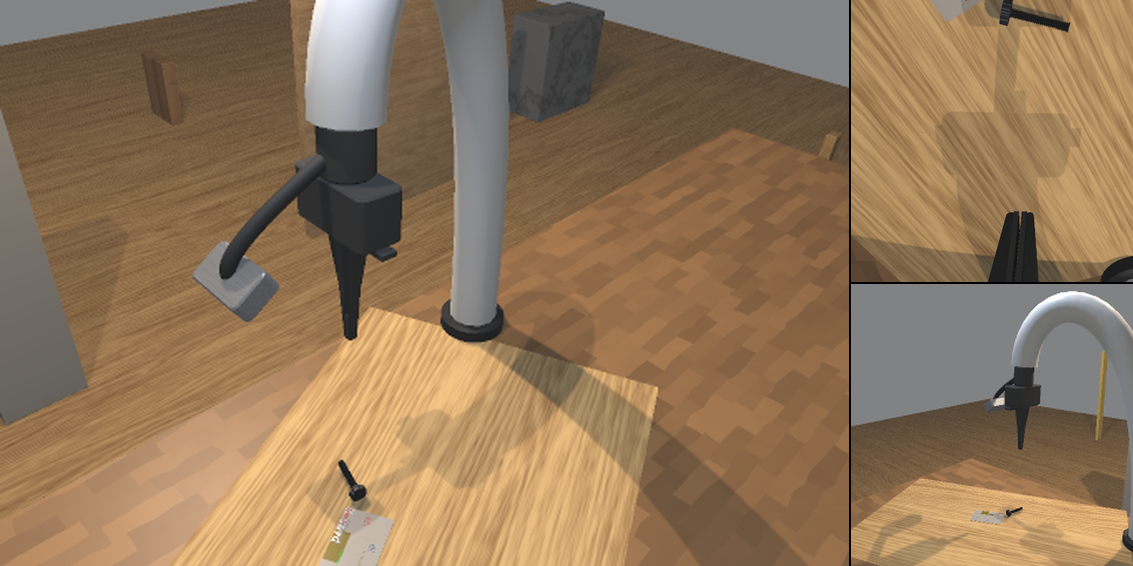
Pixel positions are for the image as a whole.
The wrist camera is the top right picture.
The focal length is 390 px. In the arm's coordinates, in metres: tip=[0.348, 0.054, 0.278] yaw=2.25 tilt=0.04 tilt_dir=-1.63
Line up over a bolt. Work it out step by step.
Bolt: pixel (1029, 17)
Where the gripper would land: (1047, 31)
Error right in the image ≈ -0.013 m
Error up in the image ≈ 0.013 m
Image right, in the arm's axes = (cos(yaw), sin(yaw)) = (cos(2.25), sin(2.25)) = (-0.628, 0.778)
Image up, in the arm's axes = (-sin(yaw), cos(yaw)) = (-0.778, -0.628)
Move = error right × image right + error up × image up = -0.013 × (-0.628, 0.778) + 0.013 × (-0.778, -0.628) = (-0.002, -0.018) m
Target = tip + move = (0.348, 0.054) + (-0.002, -0.018) = (0.346, 0.036) m
Distance to move = √((-0.002)² + (-0.018)²) = 0.018 m
Lined up already (within 0.02 m)? 0.018 < 0.02, so yes
